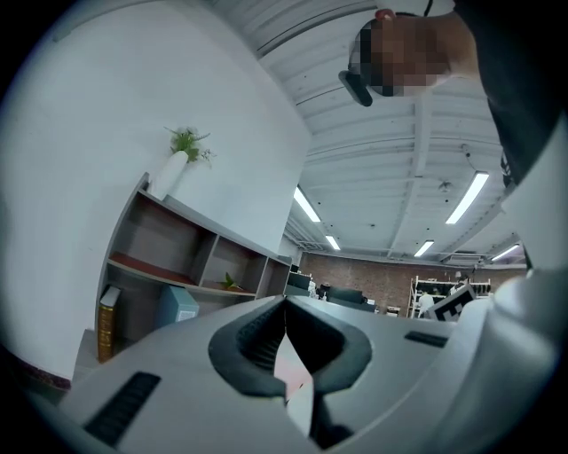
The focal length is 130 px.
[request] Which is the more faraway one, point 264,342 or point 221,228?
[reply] point 221,228
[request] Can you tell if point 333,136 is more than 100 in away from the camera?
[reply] Nope.
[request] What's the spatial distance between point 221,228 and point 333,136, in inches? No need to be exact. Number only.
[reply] 68
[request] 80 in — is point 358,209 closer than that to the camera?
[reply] Nope.
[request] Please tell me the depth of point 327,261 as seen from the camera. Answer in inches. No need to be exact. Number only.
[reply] 205
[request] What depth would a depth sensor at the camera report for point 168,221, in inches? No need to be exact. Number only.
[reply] 17
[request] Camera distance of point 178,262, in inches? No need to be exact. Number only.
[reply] 18
